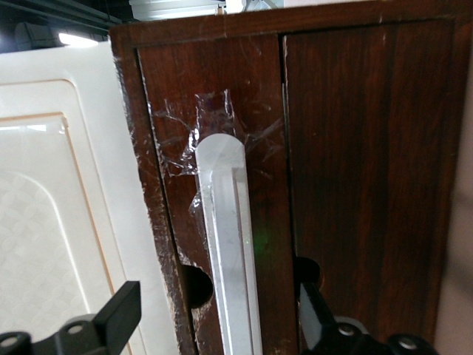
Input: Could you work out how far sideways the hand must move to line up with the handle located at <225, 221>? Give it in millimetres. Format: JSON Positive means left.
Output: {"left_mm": -5}
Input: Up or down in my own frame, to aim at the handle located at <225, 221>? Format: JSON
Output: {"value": "up"}
